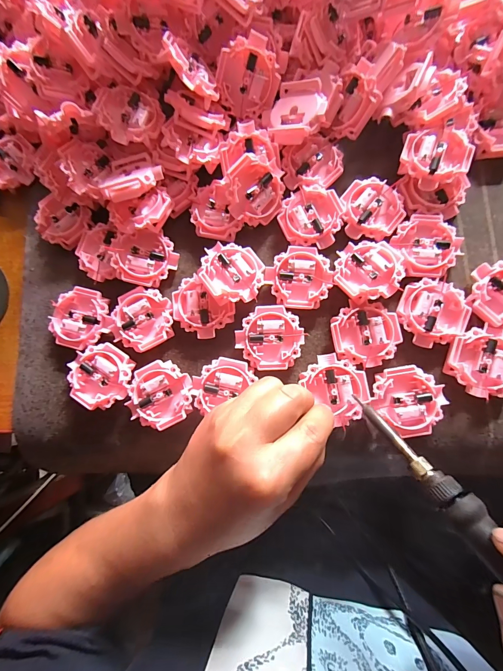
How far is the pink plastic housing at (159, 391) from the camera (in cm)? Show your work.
Endpoints: (159, 360), (160, 431)
True size ≈ 5.9 cm
Size in pixels = sqrt((160 - 159)^2 + (431 - 360)^2) = 71 px
Focal length ≈ 300 px
Depth = focal length * true size / size in pixels = 300 * 5.9 / 71 = 24.9 cm
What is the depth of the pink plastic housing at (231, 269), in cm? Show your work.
Endpoints: (197, 273), (264, 273)
True size ≈ 5.5 cm
Size in pixels = 264 - 197 = 67 px
Depth = focal length * true size / size in pixels = 300 * 5.5 / 67 = 24.6 cm
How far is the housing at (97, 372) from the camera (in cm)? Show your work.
Endpoints: (67, 365), (135, 365)
True size ≈ 5.8 cm
Size in pixels = 135 - 67 = 68 px
Depth = focal length * true size / size in pixels = 300 * 5.8 / 68 = 25.6 cm
